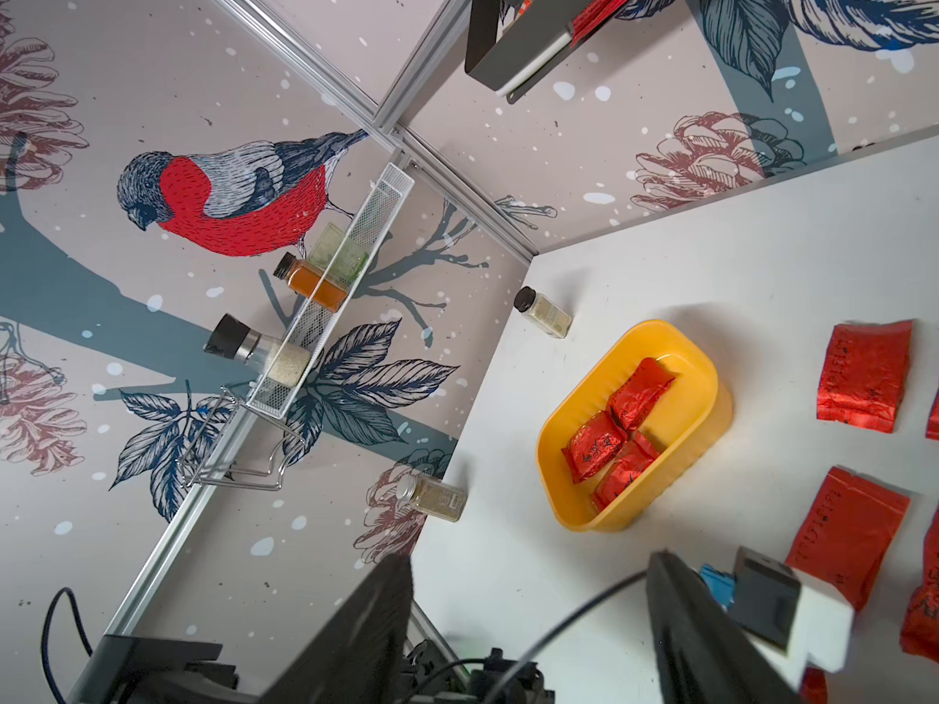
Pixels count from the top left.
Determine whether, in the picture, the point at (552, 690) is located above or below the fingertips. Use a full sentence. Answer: The point at (552, 690) appears below the fingertips in the picture.
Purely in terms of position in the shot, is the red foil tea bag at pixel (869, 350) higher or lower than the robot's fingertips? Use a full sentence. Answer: In the shot, the red foil tea bag at pixel (869, 350) appears higher than the robot's fingertips.
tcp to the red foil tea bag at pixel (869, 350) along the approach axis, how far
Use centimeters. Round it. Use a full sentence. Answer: Along the tool axis, the red foil tea bag at pixel (869, 350) sits beyond the tool tip by 26 cm.
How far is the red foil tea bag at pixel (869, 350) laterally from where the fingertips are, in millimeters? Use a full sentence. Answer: The lateral offset of the red foil tea bag at pixel (869, 350) from the gripper fingertips is 305 mm right.
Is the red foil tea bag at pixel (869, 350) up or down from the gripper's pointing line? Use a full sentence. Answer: To aim directly at the red foil tea bag at pixel (869, 350), the end effector must shift, in its own frame, down.
